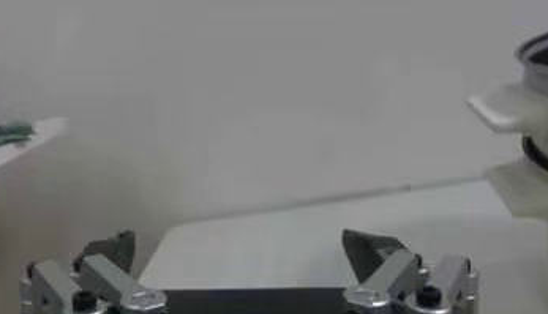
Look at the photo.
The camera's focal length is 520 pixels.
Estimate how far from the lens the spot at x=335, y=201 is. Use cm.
77.6 centimetres
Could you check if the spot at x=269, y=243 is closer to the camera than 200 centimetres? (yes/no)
yes
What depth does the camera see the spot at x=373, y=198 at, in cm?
75.8 centimetres
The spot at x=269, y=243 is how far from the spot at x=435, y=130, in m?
0.278 metres
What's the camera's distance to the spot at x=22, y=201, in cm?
81.9 centimetres
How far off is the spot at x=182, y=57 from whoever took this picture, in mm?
730 millimetres
